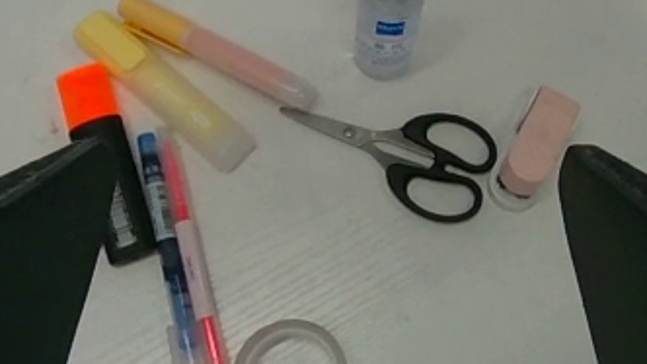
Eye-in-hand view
With pixel rows counted downward from the top edge, which has the smaller row number, the yellow highlighter at pixel x=102, y=36 or the pink eraser at pixel x=542, y=137? the yellow highlighter
To centre the yellow highlighter at pixel x=102, y=36 by extending the frame, which side should I extend, left or right? left
If the picture were mirrored horizontally, on which side of the yellow highlighter at pixel x=102, y=36 would the pink eraser at pixel x=542, y=137 show up, left or right? left
If the items were numbered upward starting from the bottom of the picture, which of the orange highlighter at pixel x=149, y=20 or the pink eraser at pixel x=542, y=137 gets the larger number? the orange highlighter
